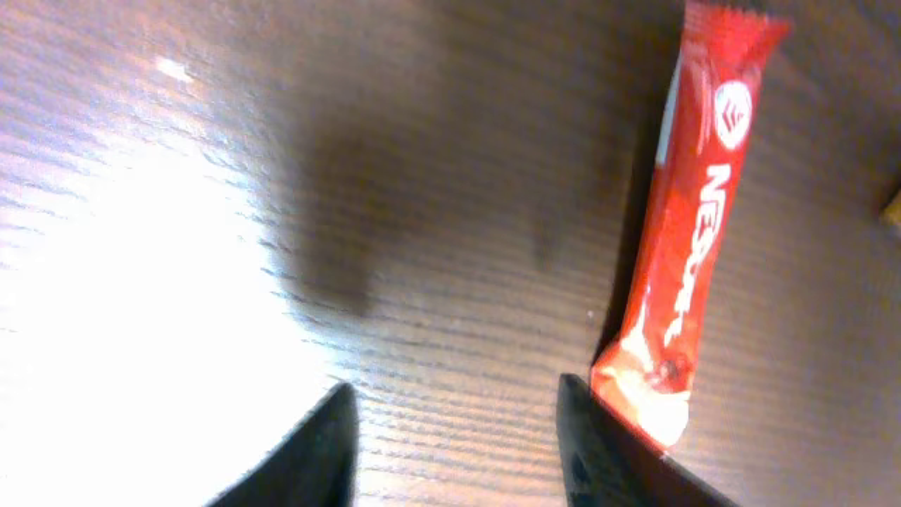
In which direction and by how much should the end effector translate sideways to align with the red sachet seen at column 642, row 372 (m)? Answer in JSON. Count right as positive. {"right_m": 0.056}
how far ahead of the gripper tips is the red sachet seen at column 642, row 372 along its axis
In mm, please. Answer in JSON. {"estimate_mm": 33}
